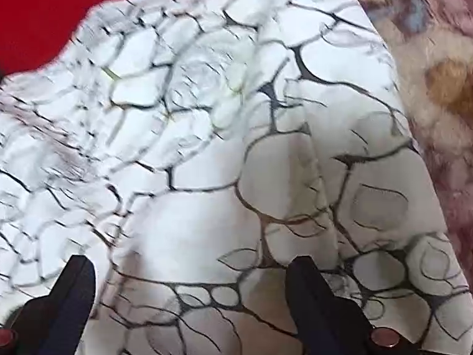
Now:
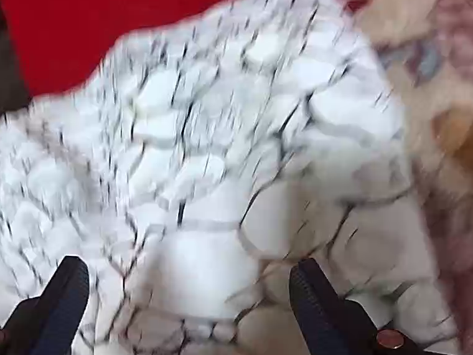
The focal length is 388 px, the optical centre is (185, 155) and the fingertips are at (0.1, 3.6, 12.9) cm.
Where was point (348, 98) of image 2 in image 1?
[341, 49]
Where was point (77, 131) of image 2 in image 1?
[52, 103]
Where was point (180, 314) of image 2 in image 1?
[174, 281]
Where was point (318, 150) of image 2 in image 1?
[313, 102]
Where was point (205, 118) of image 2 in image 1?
[188, 78]
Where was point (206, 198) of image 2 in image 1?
[195, 159]
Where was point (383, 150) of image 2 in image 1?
[380, 101]
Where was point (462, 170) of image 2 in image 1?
[459, 123]
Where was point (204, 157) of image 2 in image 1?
[189, 118]
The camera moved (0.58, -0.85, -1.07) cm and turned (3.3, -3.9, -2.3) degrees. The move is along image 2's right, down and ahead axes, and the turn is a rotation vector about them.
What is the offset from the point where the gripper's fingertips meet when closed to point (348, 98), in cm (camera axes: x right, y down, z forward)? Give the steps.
Same point in image 1: (341, 49)
Lens distortion: noticeable, but triangulation still works here
With the camera's turn undone = (341, 49) rotated by (-3.3, 3.9, 2.3) degrees = (374, 77)
Disparity in x = 374 - 348 = 26 px
Pixels from centre = 374 - 185 = 189 px
Depth = (focal length * move right - pixels from centre * move ahead) / disparity = (388 * 0.58 - 189 * (-1.07)) / 26 = (225.04 - (-202.23)) / 26 = 427.27 / 26 = 16.4 cm
Right of the camera ~ 7.4 cm
Down from the camera ~ -2.6 cm
Offset = (right, down, depth) - fingertips = (7.4, -2.6, 16.4) - (0.1, 3.6, 12.9) = (7.3, -6.2, 3.5) cm
Between the fingers? no
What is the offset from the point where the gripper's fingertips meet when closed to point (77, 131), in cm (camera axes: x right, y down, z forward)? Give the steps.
Same point in image 1: (52, 103)
Lens distortion: small
With the camera's turn undone = (52, 103) rotated by (-3.3, 3.9, 2.3) degrees = (83, 122)
Disparity in y = 122 - 131 = -9 px, too small to triangulate
Estimated depth ~ 33.1 cm
Right of the camera ~ -9.5 cm
Down from the camera ~ -2.1 cm
Offset = (right, down, depth) - fingertips = (-9.5, -2.1, 33.1) - (0.1, 3.6, 12.9) = (-9.6, -5.7, 20.2) cm
Between the fingers? no
